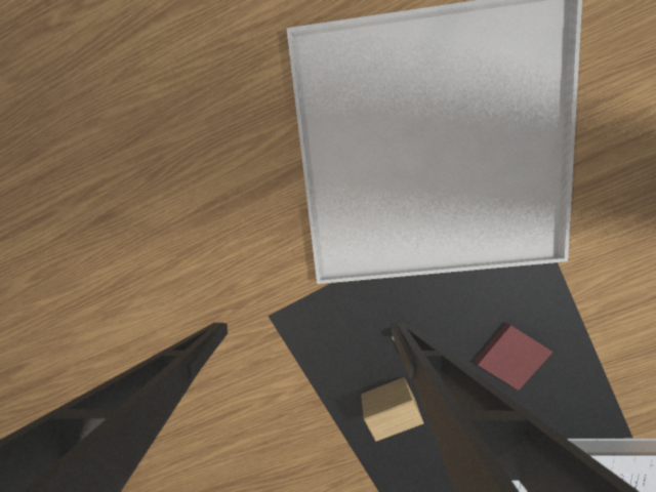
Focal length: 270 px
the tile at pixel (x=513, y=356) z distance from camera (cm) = 32.8
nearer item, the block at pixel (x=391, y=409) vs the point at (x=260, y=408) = block at pixel (x=391, y=409)
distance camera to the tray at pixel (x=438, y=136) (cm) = 29.1
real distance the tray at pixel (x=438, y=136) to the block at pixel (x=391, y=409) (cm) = 30.5
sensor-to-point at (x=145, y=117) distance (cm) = 30.2
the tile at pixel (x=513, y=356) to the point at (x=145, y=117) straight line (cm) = 50.4
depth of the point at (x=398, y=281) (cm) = 32.5
